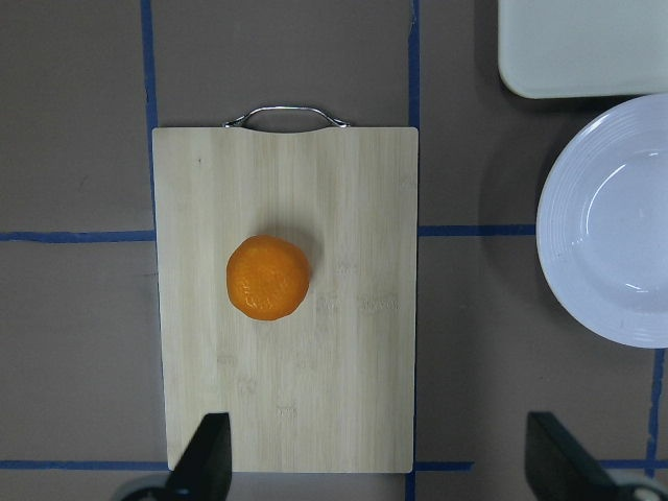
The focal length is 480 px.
Seen from the camera, point (372, 223) lies at a depth of 44.7 cm.
The photo places point (280, 218) at a depth of 44.8 cm.
Between point (530, 360) and point (223, 448), the object deeper in the scene is point (530, 360).
Straight-line distance, point (280, 218) to point (223, 448): 32.0 cm.
In this image, the depth of point (234, 130) is roughly 44.2 cm.
